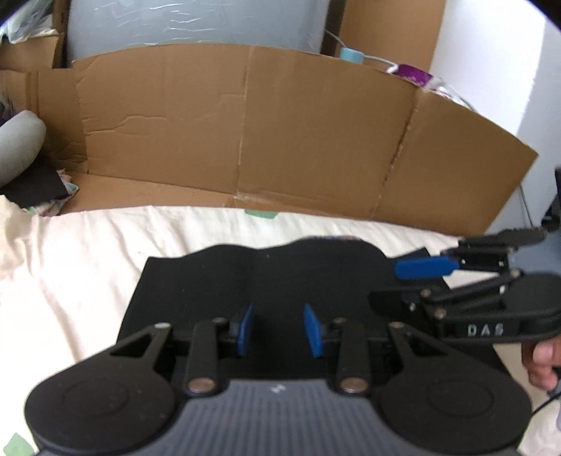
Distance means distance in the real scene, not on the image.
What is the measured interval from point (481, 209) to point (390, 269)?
0.257 meters

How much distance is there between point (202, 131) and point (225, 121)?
0.039 meters

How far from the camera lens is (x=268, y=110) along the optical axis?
298mm

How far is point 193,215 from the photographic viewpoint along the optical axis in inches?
11.81

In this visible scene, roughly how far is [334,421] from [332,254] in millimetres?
192

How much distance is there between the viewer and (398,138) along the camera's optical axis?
0.290 meters

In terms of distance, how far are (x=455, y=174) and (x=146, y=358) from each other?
0.397 meters

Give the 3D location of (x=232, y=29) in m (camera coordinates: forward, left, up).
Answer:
(0.254, 0.063, 0.298)

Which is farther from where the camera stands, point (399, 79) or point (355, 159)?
point (355, 159)

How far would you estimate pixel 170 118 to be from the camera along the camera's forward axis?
315 mm

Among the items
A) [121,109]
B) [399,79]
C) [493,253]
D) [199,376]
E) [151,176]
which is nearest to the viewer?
[199,376]

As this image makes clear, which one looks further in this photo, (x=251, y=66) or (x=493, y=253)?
(x=251, y=66)

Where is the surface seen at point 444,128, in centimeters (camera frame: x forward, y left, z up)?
(25.1, -20.9, 15.1)

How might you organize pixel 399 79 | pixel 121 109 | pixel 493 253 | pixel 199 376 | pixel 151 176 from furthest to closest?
pixel 151 176 > pixel 121 109 > pixel 399 79 > pixel 493 253 > pixel 199 376

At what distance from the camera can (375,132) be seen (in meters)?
0.293

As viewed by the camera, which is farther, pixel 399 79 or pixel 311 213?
pixel 311 213

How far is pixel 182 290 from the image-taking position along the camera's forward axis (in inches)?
7.71

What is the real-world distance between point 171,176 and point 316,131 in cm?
23.3

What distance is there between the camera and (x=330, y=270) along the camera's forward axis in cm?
21.7

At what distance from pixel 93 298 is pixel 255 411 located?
225 millimetres

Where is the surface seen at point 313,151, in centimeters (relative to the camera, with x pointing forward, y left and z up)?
(32.7, -4.7, 12.9)

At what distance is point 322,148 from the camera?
12.69 inches

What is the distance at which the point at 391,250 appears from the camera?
1.028 feet
